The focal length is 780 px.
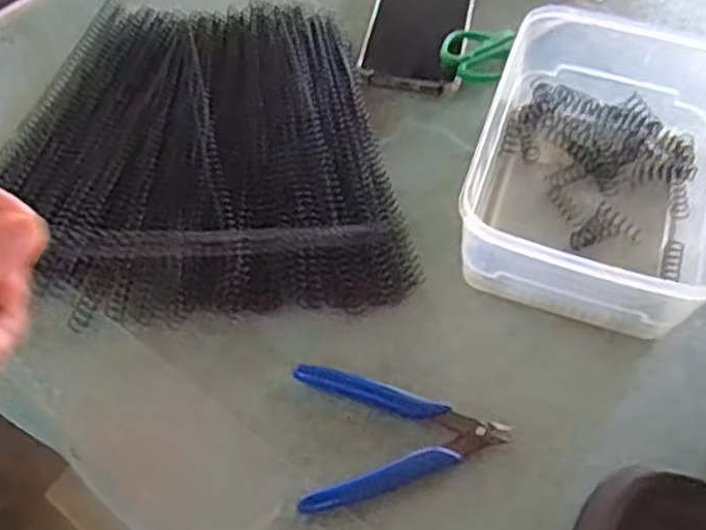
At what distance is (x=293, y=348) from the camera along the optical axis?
1.538 ft

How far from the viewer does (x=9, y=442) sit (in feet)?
4.312

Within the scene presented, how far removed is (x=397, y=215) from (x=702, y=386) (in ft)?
0.698

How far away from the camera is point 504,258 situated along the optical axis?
47.1cm

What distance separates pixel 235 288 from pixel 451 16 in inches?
13.35

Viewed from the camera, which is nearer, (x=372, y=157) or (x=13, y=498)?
(x=372, y=157)

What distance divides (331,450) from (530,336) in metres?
0.147

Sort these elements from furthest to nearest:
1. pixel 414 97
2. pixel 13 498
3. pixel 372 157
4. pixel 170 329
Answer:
pixel 13 498
pixel 414 97
pixel 372 157
pixel 170 329

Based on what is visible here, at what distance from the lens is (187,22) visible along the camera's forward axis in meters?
0.644

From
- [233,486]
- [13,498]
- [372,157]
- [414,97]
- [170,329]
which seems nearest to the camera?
[233,486]

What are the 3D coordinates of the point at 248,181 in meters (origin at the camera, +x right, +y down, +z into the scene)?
(-0.072, -0.057, 0.532)

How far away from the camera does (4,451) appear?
4.293ft

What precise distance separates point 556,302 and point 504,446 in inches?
3.90

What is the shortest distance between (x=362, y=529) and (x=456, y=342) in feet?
0.442

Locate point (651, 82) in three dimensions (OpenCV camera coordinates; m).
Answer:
(0.223, -0.136, 0.608)

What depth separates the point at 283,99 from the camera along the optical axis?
1.893ft

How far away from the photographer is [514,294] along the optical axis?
0.487 metres

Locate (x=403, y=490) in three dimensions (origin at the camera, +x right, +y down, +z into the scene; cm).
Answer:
(2.7, 12.1, 41.6)

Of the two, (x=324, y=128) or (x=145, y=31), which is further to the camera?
(x=145, y=31)

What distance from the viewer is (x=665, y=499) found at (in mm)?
392

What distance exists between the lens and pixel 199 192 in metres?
0.527

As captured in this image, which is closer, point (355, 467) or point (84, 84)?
point (355, 467)

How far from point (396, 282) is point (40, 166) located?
263mm
